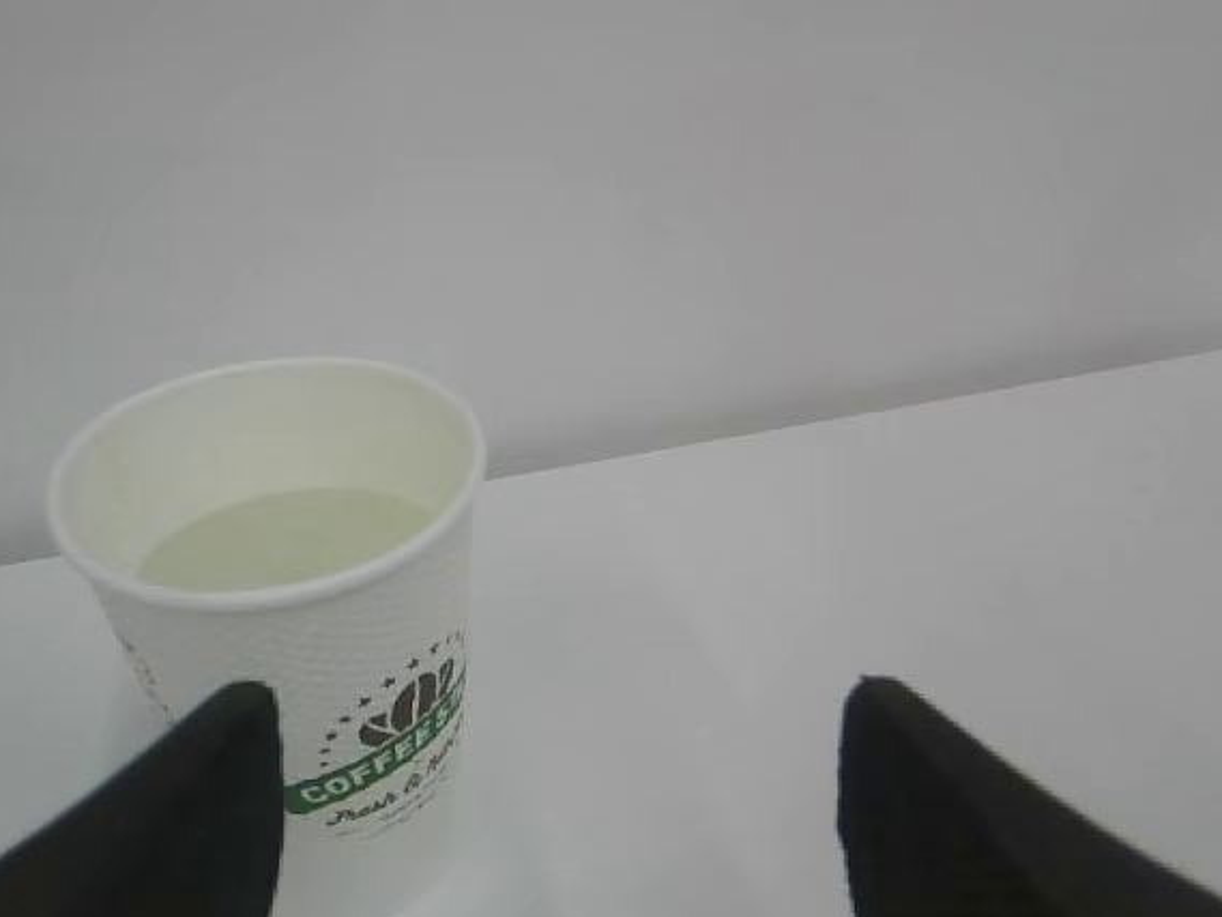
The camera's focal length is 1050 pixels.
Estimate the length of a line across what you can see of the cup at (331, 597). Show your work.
Physical span ≈ 12.0 cm
Endpoints: (201, 374), (454, 805)
Span in pixels = √((454 − 201)² + (805 − 374)²) = 500 px
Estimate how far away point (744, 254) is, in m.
0.407
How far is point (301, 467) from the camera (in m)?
0.256
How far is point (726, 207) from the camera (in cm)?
39.2
